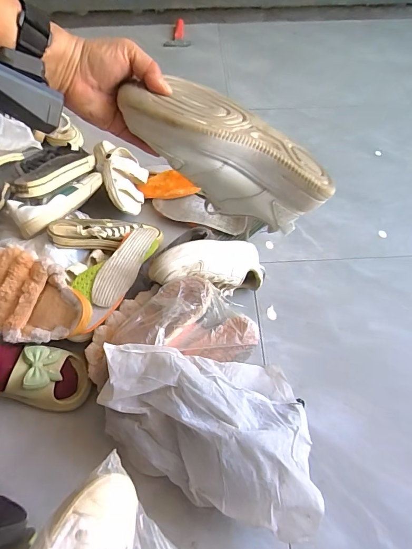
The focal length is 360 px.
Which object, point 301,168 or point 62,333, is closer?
point 301,168

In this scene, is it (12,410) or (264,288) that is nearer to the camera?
(12,410)

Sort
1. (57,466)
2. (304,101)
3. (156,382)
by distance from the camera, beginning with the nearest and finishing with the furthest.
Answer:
(156,382), (57,466), (304,101)

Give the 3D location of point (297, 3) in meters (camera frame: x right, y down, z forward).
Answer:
(0.330, -0.972, 1.304)

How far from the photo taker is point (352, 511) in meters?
0.570

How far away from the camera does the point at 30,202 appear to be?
752 millimetres

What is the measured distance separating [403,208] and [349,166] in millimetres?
187

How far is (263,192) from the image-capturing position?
15.87 inches

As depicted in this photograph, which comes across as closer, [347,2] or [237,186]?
[237,186]

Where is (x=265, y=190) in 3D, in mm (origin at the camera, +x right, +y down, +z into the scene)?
(66, -92, 402)

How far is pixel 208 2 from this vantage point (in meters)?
1.314

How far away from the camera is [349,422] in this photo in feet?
2.091

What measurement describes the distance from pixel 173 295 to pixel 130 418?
21.3 centimetres

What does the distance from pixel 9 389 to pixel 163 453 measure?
11.52 inches

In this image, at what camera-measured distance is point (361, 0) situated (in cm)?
132.1

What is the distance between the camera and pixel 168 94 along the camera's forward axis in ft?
1.165

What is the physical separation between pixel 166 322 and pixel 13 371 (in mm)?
278

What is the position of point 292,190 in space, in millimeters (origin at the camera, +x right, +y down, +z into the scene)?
(94, -91, 397)

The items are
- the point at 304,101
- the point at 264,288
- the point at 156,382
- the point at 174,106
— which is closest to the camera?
the point at 174,106

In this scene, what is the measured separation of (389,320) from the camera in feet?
2.387

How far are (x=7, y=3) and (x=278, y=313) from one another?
638 mm

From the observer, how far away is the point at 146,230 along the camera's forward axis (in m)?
0.796

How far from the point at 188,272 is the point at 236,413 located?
27.3 cm
